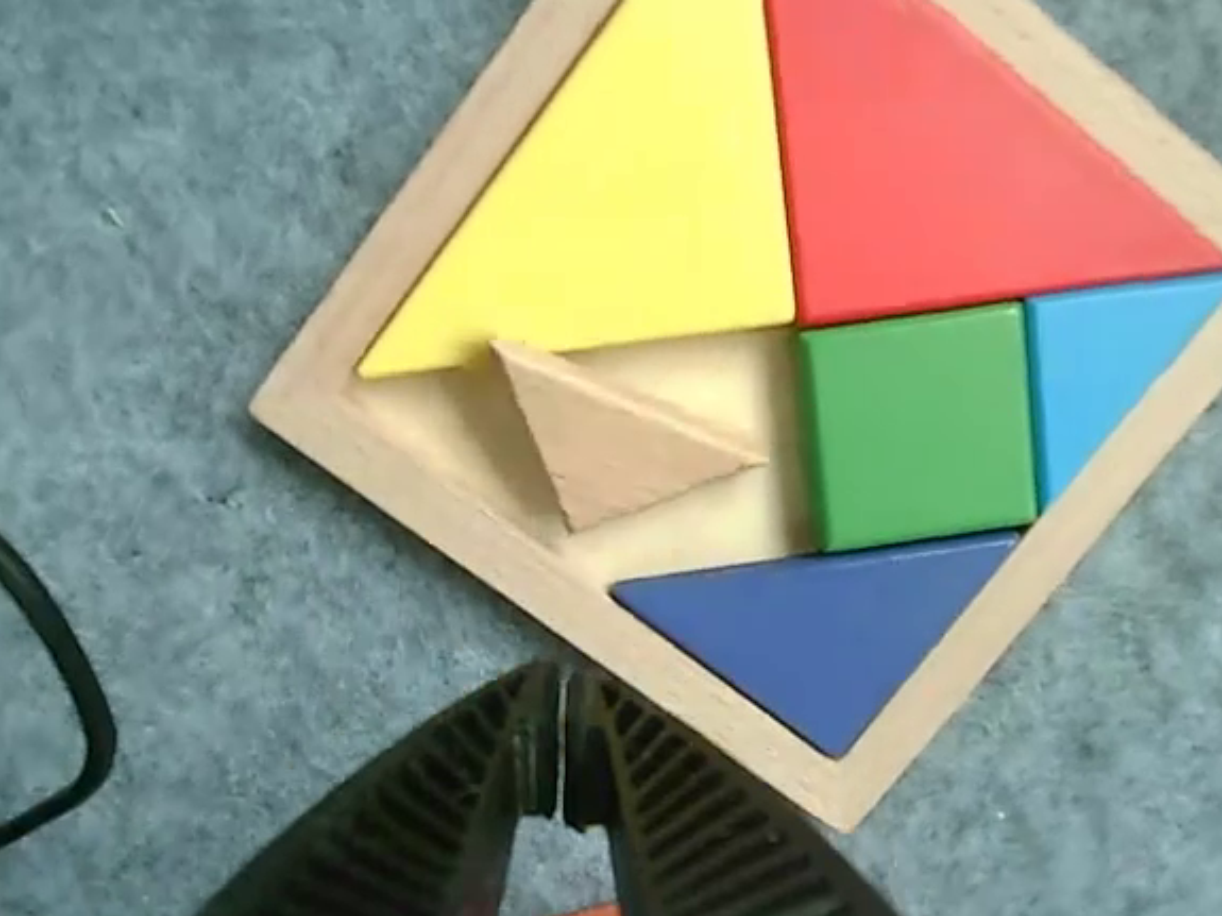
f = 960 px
the green square located at (919, 447) aperture needed: 3.4 cm.
